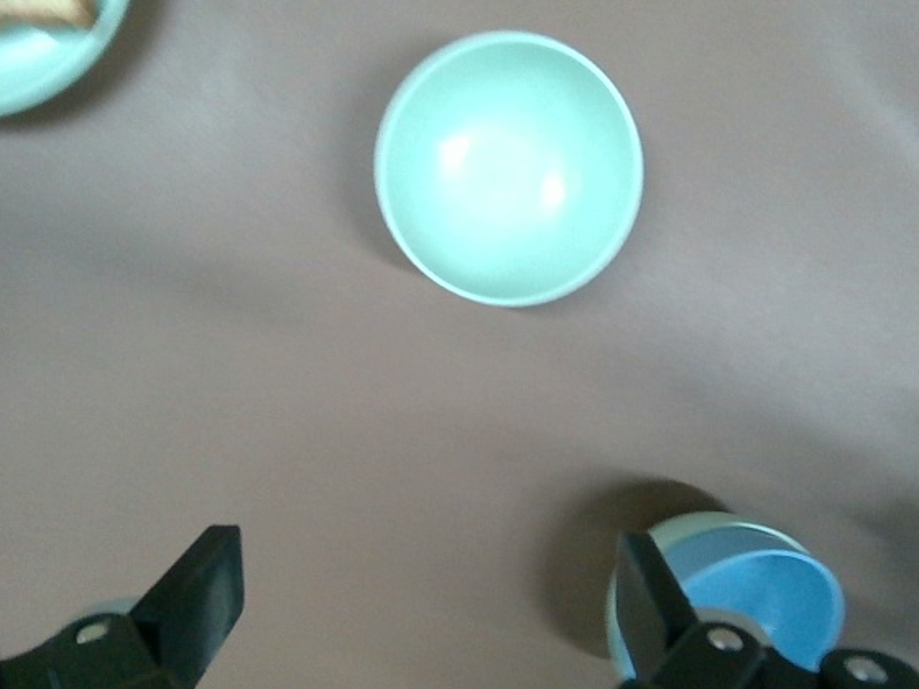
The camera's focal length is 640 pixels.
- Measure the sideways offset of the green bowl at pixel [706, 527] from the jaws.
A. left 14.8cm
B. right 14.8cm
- B.
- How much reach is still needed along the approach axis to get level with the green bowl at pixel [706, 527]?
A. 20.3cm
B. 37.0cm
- A.
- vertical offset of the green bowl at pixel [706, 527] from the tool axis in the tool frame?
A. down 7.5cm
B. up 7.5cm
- A.
